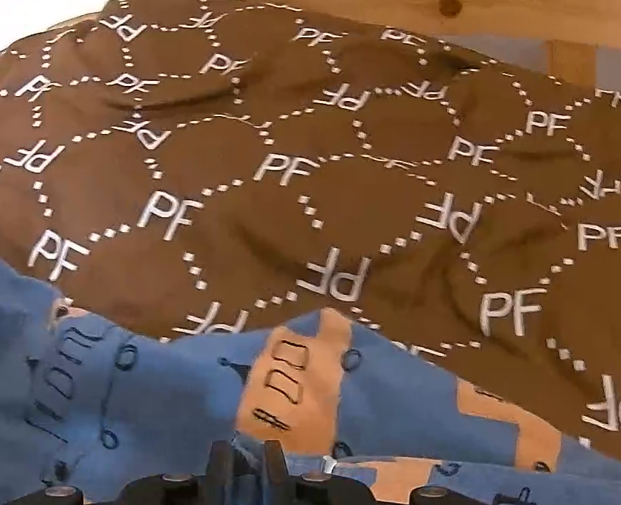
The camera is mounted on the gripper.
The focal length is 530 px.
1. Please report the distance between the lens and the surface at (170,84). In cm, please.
Close to 37.6 centimeters.
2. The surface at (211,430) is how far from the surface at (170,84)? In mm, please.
Roughly 268 millimeters.
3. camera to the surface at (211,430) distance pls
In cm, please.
It's about 20.9 centimeters away.
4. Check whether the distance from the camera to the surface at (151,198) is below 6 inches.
no
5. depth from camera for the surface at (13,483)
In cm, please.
I'd estimate 18.6 centimeters.
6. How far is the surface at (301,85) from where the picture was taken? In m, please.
Somewhere near 0.385 meters.
